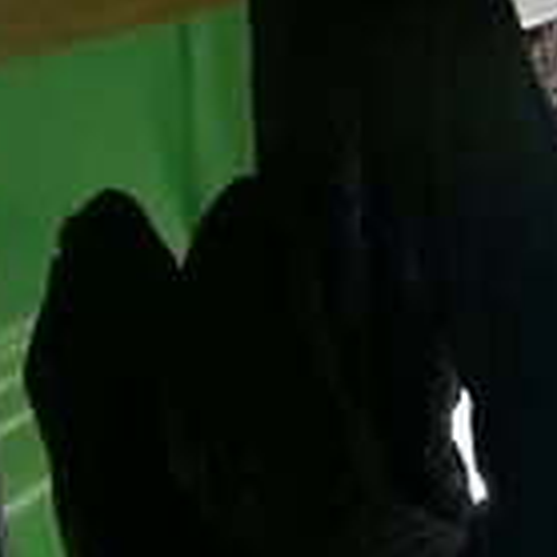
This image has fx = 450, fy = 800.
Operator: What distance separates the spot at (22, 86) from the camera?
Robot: 104.6 cm.
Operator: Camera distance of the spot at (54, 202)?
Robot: 109.6 cm.
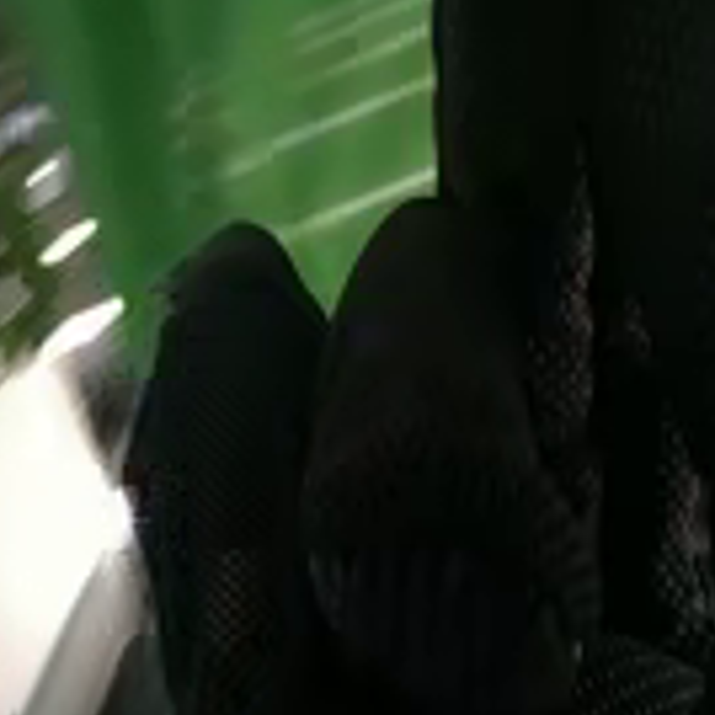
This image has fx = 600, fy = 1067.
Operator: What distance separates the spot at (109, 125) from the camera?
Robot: 142.9 cm.
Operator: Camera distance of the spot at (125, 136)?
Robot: 144.2 cm.
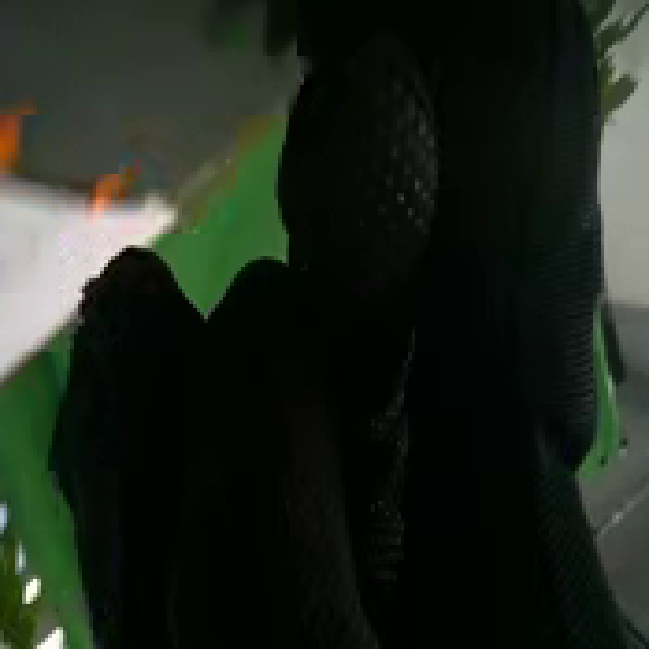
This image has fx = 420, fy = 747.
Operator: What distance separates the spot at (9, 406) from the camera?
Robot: 130.5 cm.
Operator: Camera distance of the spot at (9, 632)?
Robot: 243.2 cm.
